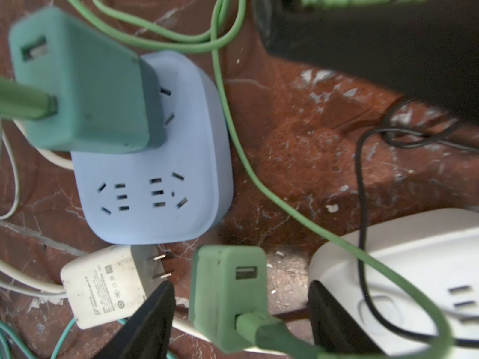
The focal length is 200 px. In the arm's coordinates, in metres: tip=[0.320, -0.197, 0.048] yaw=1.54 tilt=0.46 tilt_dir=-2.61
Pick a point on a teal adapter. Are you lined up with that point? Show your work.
Teal adapter: at (69, 62)
Where the gripper would land: (255, 254)
Offset right in the picture ≈ -0.047 m
Offset up in the picture ≈ 0.088 m
Picture right, in the arm's axes = (cos(yaw), sin(yaw)) = (cos(1.54), sin(1.54)) = (0.031, 1.000)
Picture up, in the arm's axes = (-sin(yaw), cos(yaw)) = (-1.000, 0.031)
Move = offset right × picture right + offset up × picture up = -0.047 × (0.031, 1.000) + 0.088 × (-1.000, 0.031) = (-0.089, -0.044) m
New position = tip + move = (0.320, -0.197) + (-0.089, -0.044) = (0.231, -0.241) m
Length of the move = √((-0.089)² + (-0.044)²) = 0.099 m
Lined up (within 0.02 m)? 0.099 ≥ 0.02, so no
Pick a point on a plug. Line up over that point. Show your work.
Plug: at (109, 279)
Where the gripper would land: (255, 254)
Offset right in the picture ≈ -0.094 m
Offset up in the picture ≈ -0.015 m
Picture right, in the arm's axes = (cos(yaw), sin(yaw)) = (cos(1.54), sin(1.54)) = (0.031, 1.000)
Picture up, in the arm's axes = (-sin(yaw), cos(yaw)) = (-1.000, 0.031)
Move = offset right × picture right + offset up × picture up = -0.094 × (0.031, 1.000) + (-0.015) × (-1.000, 0.031) = (0.012, -0.094) m
New position = tip + move = (0.320, -0.197) + (0.012, -0.094) = (0.332, -0.291) m
Length of the move = √(0.012² + (-0.094)²) = 0.095 m
Lined up to begin with (within 0.02 m)? 0.095 ≥ 0.02, so no
